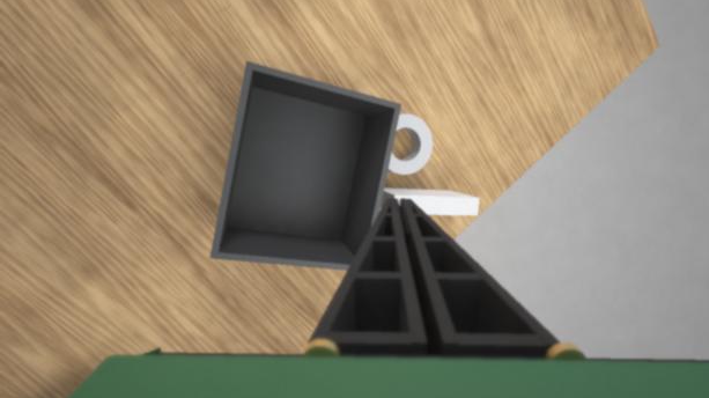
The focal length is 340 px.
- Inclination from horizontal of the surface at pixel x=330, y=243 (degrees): 89
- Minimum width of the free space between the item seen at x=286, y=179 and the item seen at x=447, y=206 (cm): 2.1
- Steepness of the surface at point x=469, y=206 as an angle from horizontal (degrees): 0
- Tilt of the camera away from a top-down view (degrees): 19
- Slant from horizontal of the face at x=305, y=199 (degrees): 0
